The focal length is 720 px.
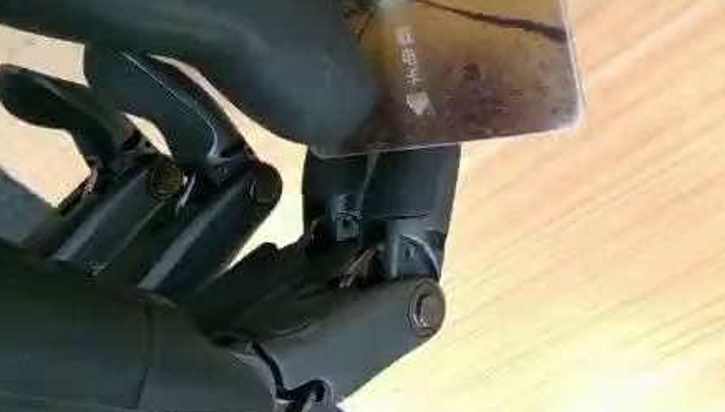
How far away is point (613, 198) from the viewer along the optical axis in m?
0.20

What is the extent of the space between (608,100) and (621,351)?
9.8 centimetres

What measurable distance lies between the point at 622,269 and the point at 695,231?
0.02 metres

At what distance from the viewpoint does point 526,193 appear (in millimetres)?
197

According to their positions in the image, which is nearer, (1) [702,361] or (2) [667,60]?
(2) [667,60]

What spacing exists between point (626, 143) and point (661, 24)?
34mm

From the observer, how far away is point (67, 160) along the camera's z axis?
196 mm

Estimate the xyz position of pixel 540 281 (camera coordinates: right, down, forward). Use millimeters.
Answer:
(54, 22, 218)

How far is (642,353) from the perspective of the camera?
238mm

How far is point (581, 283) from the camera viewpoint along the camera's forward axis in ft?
0.72

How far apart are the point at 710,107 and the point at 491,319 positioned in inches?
3.62

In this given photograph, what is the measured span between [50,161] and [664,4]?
163 mm

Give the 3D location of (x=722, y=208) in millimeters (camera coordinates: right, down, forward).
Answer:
(101, 1, 199)

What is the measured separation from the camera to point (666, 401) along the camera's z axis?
0.25 metres

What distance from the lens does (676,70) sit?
17.3cm

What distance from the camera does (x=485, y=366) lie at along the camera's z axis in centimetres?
24.3

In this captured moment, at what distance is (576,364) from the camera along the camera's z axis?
243 mm

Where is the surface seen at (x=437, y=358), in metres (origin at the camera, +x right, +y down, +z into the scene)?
(0.025, 0.050, 0.241)

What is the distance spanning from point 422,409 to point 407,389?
0.042ft
